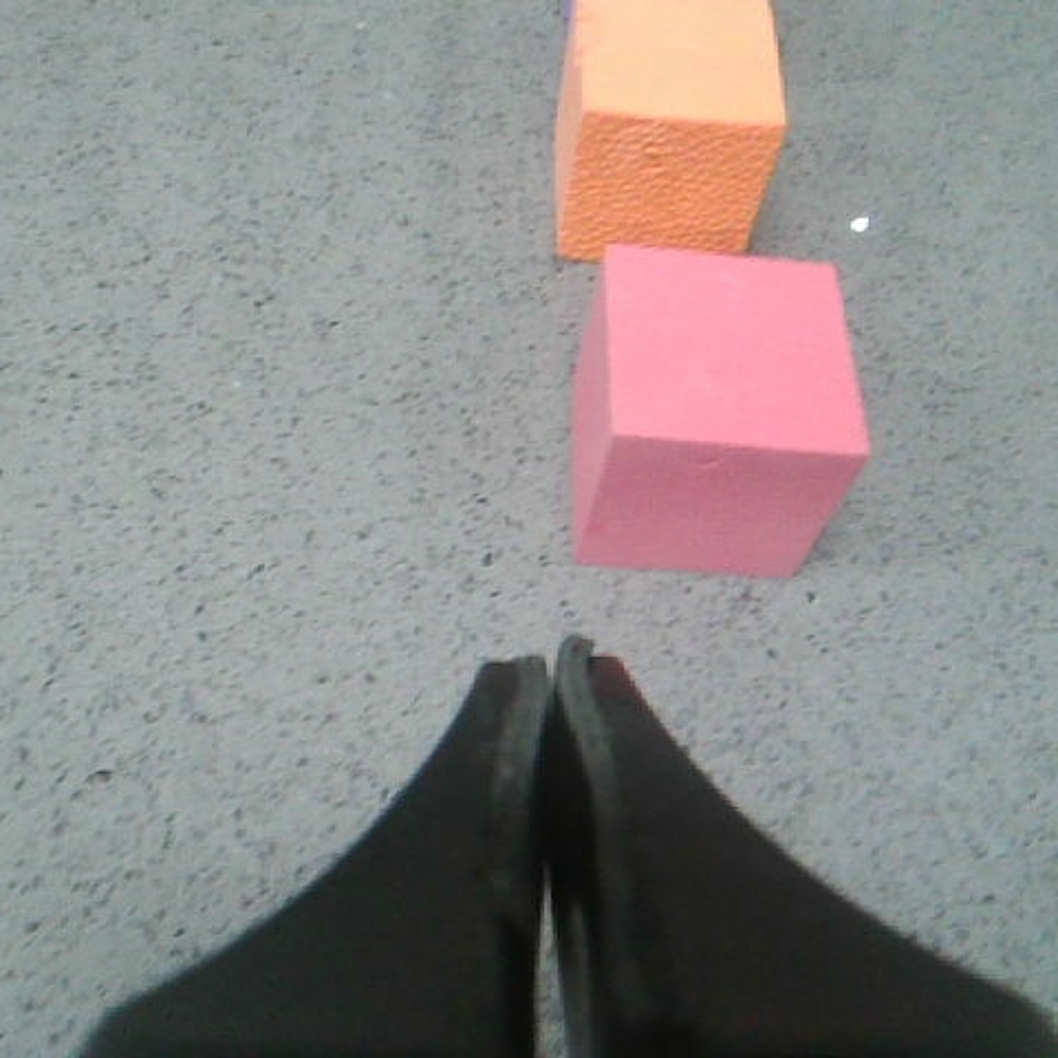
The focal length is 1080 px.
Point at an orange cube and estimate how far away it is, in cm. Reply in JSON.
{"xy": [671, 115], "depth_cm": 30.3}
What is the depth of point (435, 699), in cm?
26.4
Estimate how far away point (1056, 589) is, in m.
0.305
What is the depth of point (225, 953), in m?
0.063
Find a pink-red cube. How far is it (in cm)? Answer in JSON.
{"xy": [719, 446], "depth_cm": 24.3}
